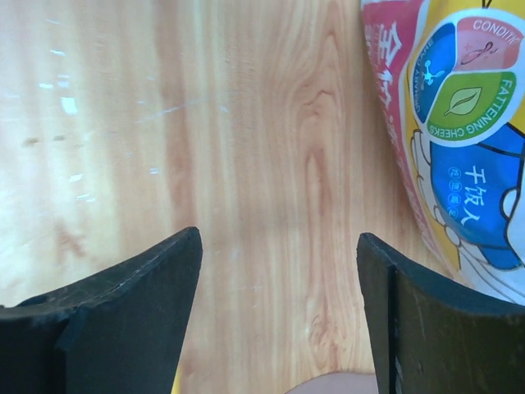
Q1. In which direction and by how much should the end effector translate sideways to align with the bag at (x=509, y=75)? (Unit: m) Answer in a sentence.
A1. That's 0.086 m to the right.

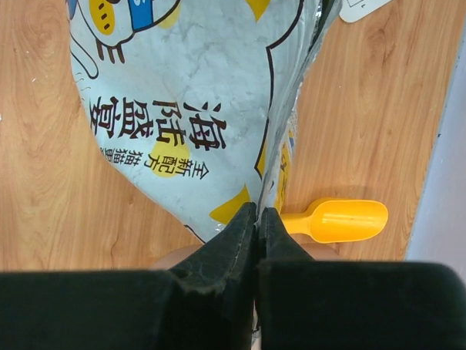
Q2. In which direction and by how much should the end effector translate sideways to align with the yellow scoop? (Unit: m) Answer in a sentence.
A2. That's 0.091 m to the right.

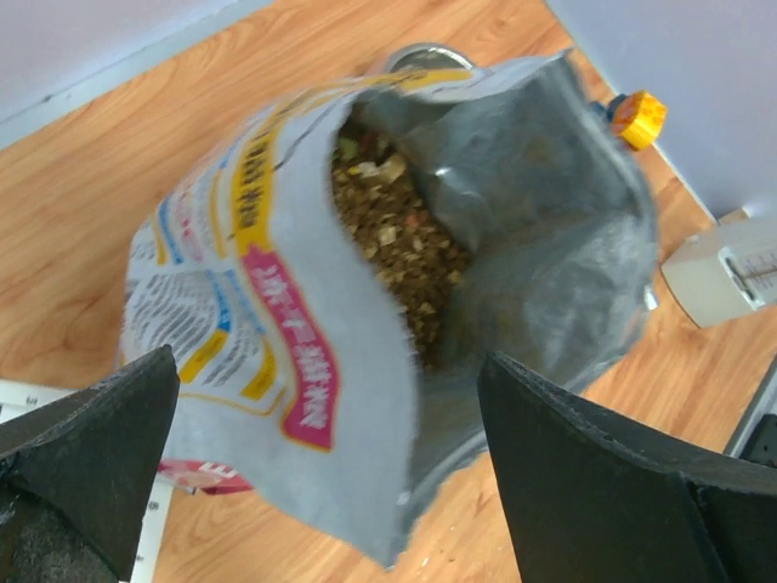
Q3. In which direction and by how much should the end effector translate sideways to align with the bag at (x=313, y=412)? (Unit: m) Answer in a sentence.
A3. That's 0.006 m to the left.

